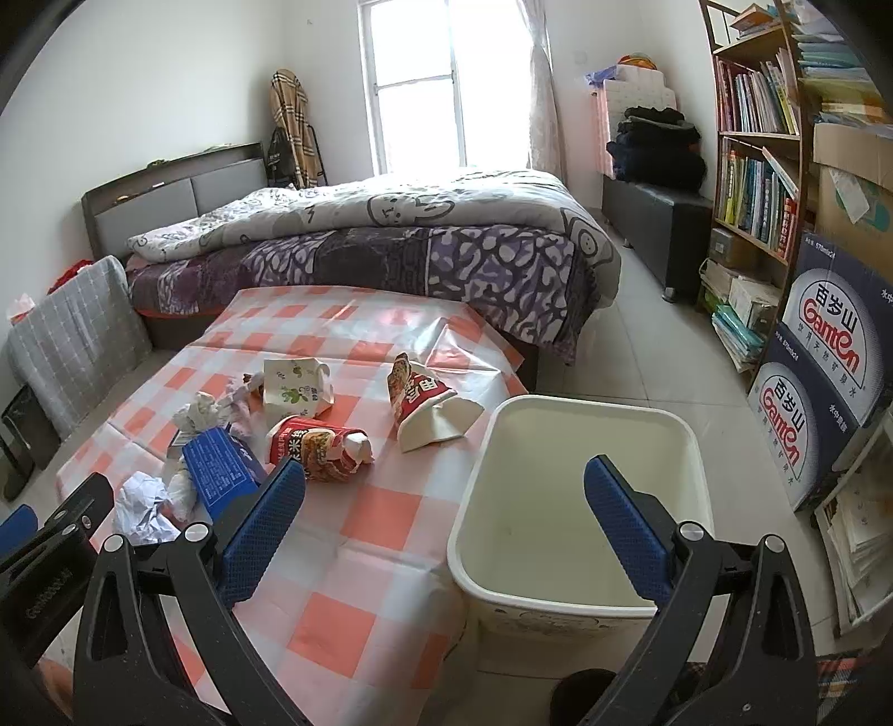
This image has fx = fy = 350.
Hooking the blue-edged box @ (224, 469) and towing it rightward across the picture would take it which way, toward the centre or away from the centre?
A) toward the centre B) away from the centre
Answer: A
Turning the picture 90 degrees clockwise into portrait, which half would hold the blue-edged box @ (224, 469), the top or bottom?
A) bottom B) top
Answer: B
